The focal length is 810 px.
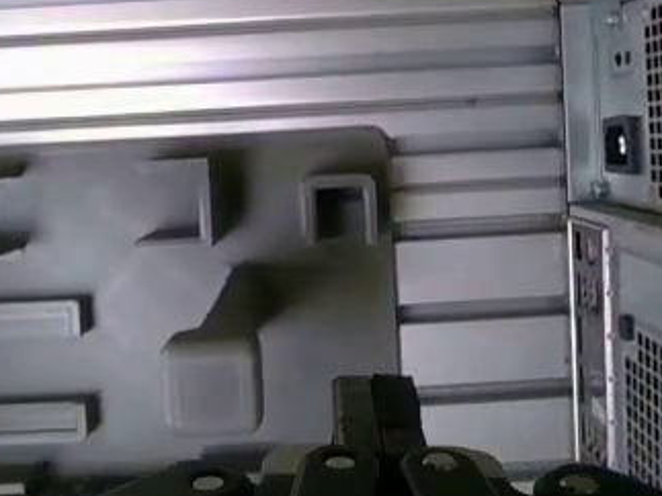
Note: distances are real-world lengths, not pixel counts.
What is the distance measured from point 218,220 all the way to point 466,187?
117mm

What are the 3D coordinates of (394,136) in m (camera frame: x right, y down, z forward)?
(0.029, -0.052, 0.376)

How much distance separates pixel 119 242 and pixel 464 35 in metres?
0.186

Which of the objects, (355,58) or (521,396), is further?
(521,396)

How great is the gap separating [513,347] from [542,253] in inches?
1.83

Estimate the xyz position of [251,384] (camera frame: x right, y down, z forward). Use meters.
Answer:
(-0.024, 0.039, 0.242)

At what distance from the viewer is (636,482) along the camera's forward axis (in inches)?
4.44

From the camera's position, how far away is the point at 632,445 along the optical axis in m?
0.321

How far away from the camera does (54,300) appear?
14.49 inches

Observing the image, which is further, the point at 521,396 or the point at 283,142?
the point at 521,396

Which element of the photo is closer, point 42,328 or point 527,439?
point 42,328

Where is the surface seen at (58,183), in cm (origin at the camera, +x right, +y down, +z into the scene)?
(-12.6, -3.0, 36.9)

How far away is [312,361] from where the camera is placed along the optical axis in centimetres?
38.4

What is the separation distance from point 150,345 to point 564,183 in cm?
20.6

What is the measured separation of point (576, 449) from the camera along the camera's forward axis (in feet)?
1.291

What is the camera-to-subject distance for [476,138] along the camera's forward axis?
37.7 cm

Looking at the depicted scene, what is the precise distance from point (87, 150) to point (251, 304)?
110mm

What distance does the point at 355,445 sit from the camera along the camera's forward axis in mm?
136

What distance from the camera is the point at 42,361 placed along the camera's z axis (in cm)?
37.8

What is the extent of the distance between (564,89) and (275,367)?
0.604 ft

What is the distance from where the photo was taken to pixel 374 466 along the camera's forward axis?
4.59 inches
